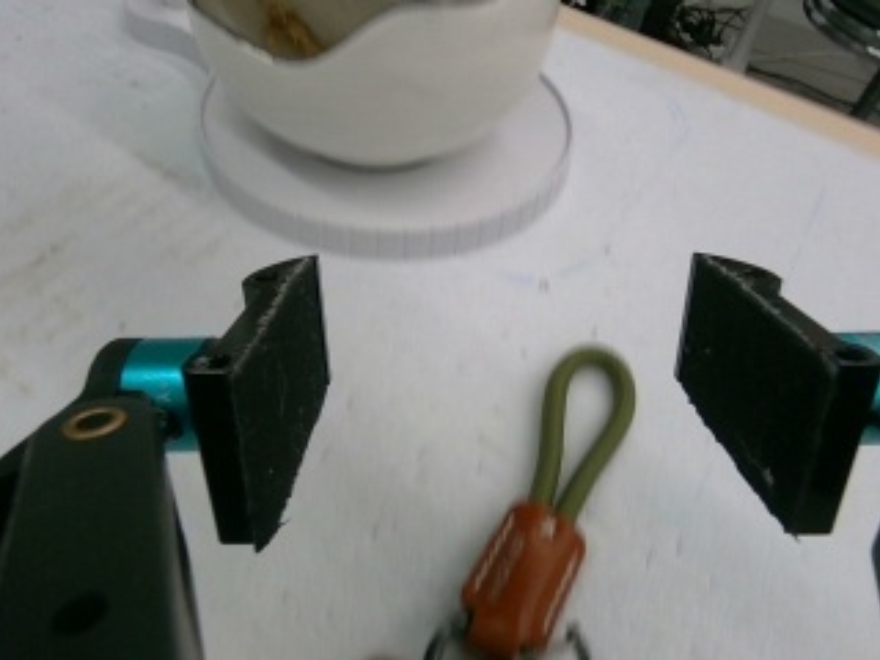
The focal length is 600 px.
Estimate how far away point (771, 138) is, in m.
0.313
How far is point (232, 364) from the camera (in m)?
0.077
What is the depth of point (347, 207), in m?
0.227
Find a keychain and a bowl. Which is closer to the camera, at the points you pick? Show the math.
Keychain: pixel (515, 592), depth: about 14.6 cm
Bowl: pixel (402, 94), depth: about 19.0 cm
Depths: 14.6 < 19.0
Closer: keychain
